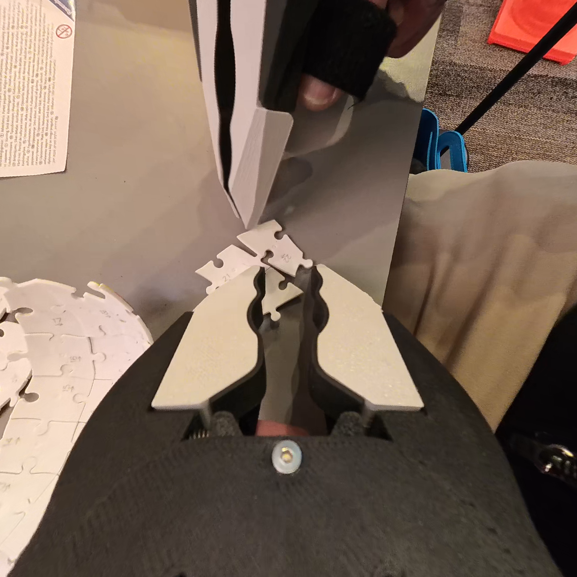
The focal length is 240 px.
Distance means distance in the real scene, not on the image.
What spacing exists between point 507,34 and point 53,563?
4.844 ft

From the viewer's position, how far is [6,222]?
16.4 cm

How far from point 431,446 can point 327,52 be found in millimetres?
120

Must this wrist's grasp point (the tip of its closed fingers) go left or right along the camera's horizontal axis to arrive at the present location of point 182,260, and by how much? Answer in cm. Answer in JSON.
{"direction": "left", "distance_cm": 6.7}

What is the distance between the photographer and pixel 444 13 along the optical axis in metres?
0.923

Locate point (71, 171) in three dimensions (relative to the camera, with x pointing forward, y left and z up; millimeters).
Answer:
(165, 148, 80)

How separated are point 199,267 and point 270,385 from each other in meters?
0.083

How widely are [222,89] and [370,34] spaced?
0.063 meters

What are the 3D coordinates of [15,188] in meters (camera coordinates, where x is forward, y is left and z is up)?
(0.167, 0.188, 0.069)

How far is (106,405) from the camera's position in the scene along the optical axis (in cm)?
6.2

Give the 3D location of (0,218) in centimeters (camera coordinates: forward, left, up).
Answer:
(16.4, 19.5, 4.7)

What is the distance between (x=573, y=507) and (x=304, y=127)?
0.185m

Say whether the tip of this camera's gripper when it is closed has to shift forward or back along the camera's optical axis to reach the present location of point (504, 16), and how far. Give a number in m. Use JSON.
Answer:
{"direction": "forward", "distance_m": 0.709}

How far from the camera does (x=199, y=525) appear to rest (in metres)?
0.041

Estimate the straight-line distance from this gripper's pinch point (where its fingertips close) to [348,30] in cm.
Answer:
9.9

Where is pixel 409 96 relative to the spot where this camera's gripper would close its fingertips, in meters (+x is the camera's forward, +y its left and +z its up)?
(0.012, -0.077, 0.112)

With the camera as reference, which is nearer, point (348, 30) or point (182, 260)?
point (348, 30)

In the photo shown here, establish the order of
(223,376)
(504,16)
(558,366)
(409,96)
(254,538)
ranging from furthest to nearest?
(504,16), (409,96), (558,366), (223,376), (254,538)

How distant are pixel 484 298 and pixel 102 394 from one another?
232 mm

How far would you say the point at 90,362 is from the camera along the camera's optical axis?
140mm

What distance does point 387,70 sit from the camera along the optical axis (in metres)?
0.158

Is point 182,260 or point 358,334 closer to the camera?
point 358,334

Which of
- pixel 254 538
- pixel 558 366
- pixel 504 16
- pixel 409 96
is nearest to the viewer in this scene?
pixel 254 538

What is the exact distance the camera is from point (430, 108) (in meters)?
0.887

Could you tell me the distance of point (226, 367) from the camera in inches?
2.82

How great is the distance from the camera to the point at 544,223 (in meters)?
0.142

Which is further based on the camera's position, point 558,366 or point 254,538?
point 558,366
